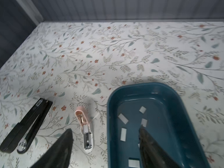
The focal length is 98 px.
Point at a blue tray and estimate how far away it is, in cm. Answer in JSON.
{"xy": [112, 114], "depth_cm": 25.0}
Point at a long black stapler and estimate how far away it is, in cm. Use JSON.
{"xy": [27, 124], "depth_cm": 28.3}
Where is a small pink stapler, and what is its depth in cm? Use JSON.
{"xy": [84, 126], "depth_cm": 26.8}
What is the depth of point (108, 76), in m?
0.354
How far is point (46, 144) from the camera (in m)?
0.287
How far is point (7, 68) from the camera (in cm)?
49.6
